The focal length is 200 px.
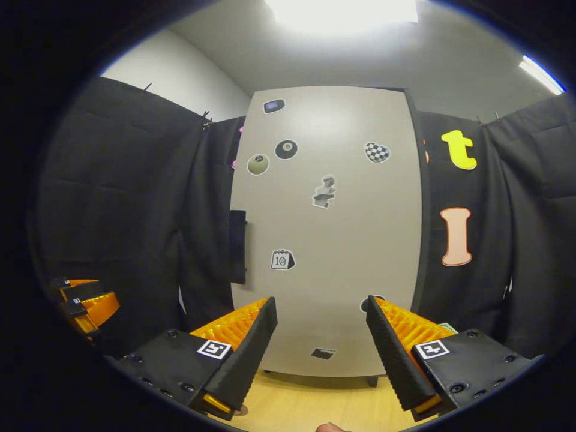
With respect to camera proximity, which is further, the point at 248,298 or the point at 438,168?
the point at 438,168

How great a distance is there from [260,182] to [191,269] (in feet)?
2.28

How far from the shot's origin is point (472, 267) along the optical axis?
0.53m

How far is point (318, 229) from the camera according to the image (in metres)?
0.32

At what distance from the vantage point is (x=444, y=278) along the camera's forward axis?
0.59 m

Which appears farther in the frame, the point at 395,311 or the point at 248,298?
the point at 248,298

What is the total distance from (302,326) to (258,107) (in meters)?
0.53

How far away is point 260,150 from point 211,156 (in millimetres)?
720

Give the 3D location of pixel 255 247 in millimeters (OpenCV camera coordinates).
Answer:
(-59, 64, 340)

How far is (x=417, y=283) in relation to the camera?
0.25 meters

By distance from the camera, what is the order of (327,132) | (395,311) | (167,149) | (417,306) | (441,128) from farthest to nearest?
1. (167,149)
2. (441,128)
3. (327,132)
4. (417,306)
5. (395,311)

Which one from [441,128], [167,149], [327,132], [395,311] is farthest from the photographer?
[167,149]

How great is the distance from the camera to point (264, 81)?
5.930 feet

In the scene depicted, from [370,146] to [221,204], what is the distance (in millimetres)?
746

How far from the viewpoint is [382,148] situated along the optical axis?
283 mm

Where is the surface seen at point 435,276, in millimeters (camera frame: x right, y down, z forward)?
(632, 305, 616)

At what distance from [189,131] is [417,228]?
1322 mm

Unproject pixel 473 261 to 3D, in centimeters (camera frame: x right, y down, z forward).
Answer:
(82.2, 23.5, 53.4)

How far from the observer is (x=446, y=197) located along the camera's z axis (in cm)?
62.7

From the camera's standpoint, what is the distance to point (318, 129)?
0.33 m

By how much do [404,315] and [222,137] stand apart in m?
1.16

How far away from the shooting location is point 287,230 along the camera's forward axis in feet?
1.09

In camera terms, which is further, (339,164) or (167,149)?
(167,149)
